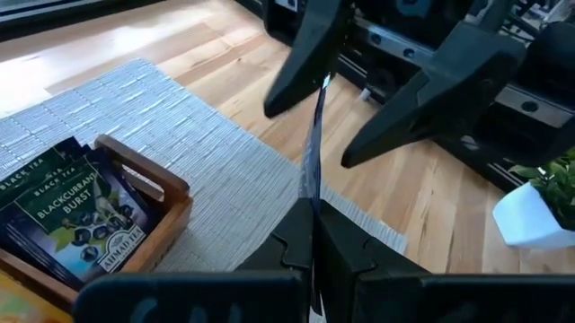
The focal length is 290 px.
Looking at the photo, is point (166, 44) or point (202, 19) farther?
point (202, 19)

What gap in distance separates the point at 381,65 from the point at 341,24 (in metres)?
0.039

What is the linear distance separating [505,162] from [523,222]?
0.383 feet

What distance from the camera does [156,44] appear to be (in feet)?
1.178

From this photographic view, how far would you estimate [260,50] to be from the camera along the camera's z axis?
44.1 cm

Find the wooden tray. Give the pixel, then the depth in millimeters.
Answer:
(148, 193), 211 millimeters

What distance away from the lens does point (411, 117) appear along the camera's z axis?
12.1cm

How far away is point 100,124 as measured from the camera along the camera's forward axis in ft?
0.882

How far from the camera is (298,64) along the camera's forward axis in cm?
13.4

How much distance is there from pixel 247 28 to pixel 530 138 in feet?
1.392

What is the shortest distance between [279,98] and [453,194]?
360 mm

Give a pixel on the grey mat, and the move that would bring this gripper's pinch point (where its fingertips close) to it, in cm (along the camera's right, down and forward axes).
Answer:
(225,170), offset (-7.4, -1.3, 17.9)

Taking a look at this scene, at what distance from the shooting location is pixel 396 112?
0.388 ft

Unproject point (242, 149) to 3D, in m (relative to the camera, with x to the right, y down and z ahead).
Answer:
(-0.051, -0.016, 0.312)

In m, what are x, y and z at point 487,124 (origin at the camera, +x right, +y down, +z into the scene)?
(0.107, -0.022, 0.156)

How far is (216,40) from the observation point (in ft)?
1.350

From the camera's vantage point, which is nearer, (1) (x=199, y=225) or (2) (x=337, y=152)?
(1) (x=199, y=225)

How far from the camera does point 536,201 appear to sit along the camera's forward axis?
343 mm
